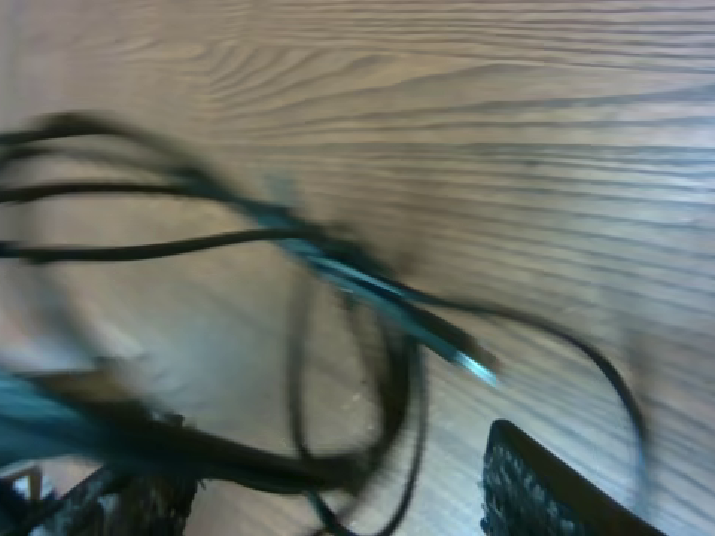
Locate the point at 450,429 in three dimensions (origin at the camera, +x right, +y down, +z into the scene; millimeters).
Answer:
(50, 87, 262)

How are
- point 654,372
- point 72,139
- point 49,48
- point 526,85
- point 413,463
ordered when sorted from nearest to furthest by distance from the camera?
point 654,372
point 526,85
point 413,463
point 72,139
point 49,48

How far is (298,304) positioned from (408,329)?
8.8 centimetres

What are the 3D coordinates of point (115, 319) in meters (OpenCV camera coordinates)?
(-0.251, 0.053, 0.495)

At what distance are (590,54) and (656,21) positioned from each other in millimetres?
26

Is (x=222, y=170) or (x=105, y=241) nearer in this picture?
(x=222, y=170)

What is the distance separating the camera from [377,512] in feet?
0.959

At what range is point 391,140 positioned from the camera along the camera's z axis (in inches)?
11.24

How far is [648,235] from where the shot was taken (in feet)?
0.675

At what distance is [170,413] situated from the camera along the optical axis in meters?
0.432

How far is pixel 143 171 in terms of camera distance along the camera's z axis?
1.506 ft

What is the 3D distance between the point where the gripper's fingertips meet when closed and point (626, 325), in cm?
16.6

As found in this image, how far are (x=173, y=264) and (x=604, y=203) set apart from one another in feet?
1.139

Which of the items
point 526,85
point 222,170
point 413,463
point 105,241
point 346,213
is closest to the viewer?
point 526,85

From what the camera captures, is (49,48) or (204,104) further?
(49,48)

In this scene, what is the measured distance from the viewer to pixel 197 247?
1.330 feet

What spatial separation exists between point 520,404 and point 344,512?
0.143m

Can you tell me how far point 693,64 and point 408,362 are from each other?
0.630ft

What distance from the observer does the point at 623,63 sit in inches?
8.31

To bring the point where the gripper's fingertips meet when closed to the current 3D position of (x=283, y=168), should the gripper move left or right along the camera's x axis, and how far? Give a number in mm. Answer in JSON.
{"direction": "left", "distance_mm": 50}

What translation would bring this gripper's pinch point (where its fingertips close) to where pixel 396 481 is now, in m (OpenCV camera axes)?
(0.025, 0.091, 0.188)

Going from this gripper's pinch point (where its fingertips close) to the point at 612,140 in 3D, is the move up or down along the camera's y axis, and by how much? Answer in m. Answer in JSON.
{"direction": "up", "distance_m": 0.091}

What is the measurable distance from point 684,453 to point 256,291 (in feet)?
0.883

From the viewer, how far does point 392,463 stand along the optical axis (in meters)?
0.285

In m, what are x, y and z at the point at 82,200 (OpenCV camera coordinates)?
(-0.314, -0.077, 0.543)

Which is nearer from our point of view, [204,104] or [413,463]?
[413,463]

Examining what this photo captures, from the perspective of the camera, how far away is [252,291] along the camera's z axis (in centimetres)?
36.2
